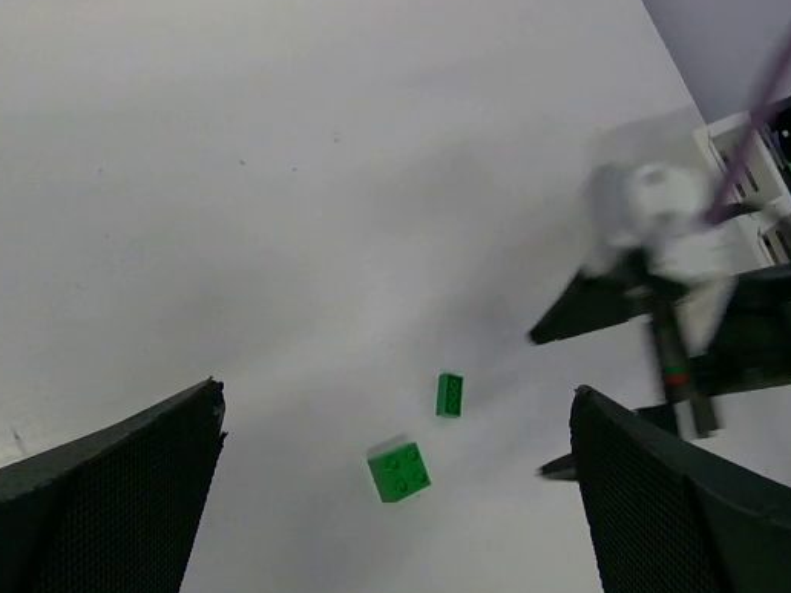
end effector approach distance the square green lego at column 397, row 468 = 10.1 centimetres
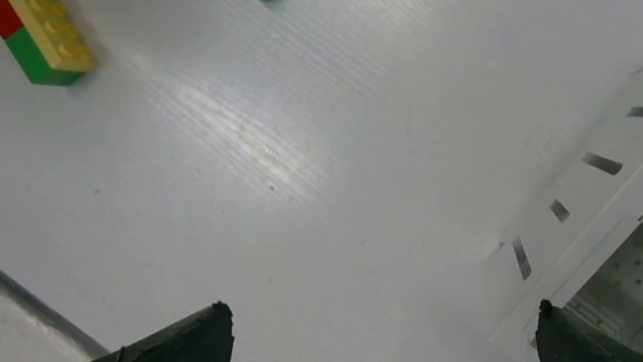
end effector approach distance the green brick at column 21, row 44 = 23.9 centimetres
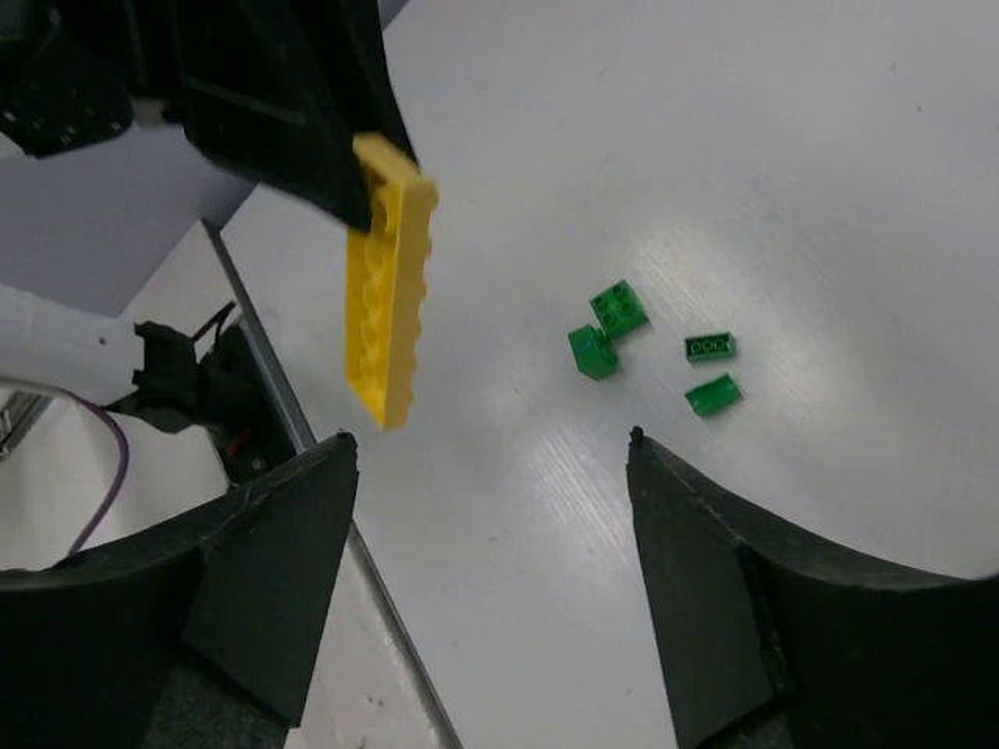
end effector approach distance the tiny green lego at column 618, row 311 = 24.6 centimetres
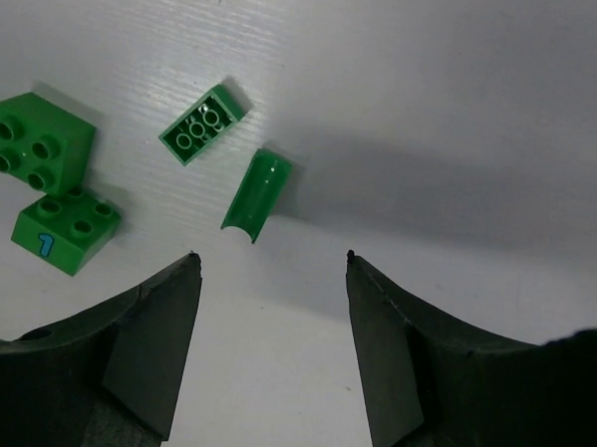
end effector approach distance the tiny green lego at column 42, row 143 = 3.8 centimetres
